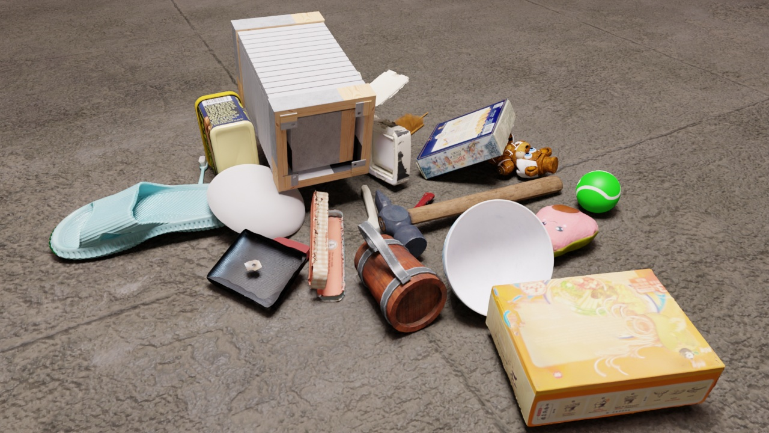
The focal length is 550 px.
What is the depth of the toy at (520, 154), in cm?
93.3
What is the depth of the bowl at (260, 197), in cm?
82.4
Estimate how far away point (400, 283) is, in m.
0.639
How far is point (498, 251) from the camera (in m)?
0.668
